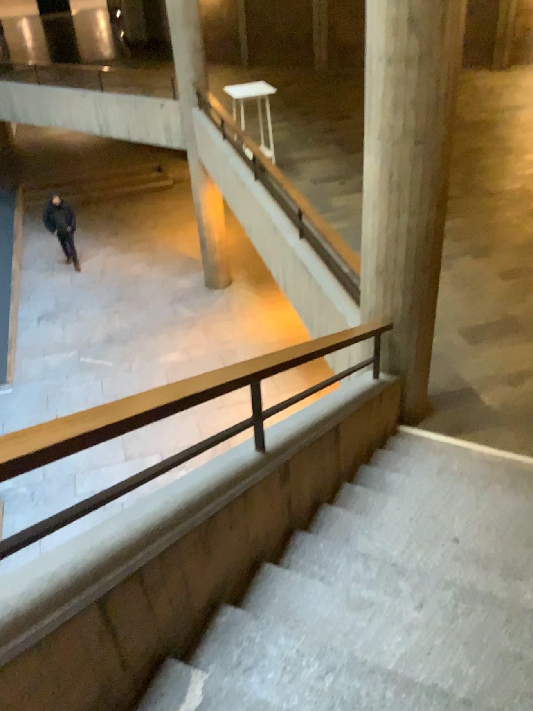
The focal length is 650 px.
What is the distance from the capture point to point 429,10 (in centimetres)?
333

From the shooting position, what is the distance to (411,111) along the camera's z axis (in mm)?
3675

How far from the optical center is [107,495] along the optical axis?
1.80 meters

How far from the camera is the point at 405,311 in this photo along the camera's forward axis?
14.3 ft

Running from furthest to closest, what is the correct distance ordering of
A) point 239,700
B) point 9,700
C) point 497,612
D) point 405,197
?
point 405,197, point 497,612, point 239,700, point 9,700

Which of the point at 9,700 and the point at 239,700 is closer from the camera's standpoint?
the point at 9,700

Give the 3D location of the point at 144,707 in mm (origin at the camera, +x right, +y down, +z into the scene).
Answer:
(-350, 1009, 1879)

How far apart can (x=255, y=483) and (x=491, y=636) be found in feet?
3.38

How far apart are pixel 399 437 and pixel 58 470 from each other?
332cm

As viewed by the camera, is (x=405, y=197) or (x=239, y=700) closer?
(x=239, y=700)

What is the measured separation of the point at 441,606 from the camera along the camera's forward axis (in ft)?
8.30

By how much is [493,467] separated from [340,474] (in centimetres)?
126

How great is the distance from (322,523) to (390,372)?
1645 millimetres

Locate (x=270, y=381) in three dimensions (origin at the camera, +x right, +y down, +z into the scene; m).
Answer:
(0.02, 0.11, 2.76)

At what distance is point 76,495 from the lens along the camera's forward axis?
1.70 m

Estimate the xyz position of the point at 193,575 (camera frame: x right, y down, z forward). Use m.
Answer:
(-0.24, 0.72, 2.14)

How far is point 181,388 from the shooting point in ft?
6.60

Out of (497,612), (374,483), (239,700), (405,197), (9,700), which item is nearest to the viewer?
(9,700)

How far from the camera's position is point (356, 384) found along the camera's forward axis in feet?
12.6

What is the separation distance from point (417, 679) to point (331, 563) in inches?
27.4

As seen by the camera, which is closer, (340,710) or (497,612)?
(340,710)

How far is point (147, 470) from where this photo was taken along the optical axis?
2.15 m

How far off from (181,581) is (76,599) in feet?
1.69
